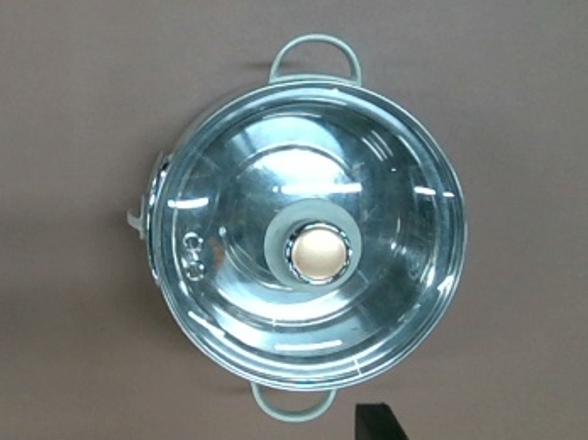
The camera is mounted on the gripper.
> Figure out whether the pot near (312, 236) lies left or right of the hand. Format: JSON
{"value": "right"}
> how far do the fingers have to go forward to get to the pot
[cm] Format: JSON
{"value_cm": 28.8}
